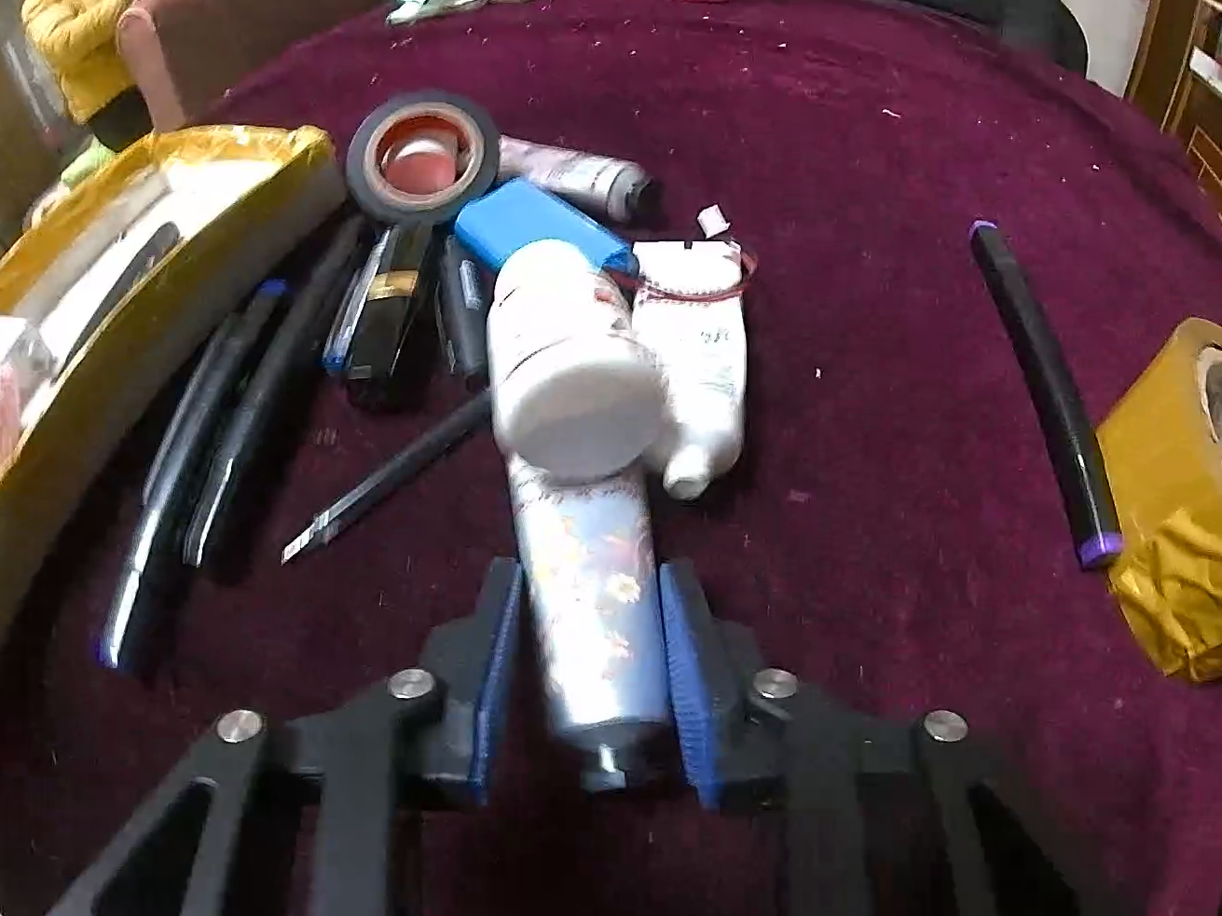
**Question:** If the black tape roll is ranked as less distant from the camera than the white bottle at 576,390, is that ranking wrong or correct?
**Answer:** wrong

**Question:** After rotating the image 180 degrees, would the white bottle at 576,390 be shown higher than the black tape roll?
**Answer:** yes

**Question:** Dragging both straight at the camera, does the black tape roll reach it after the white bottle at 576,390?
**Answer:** yes

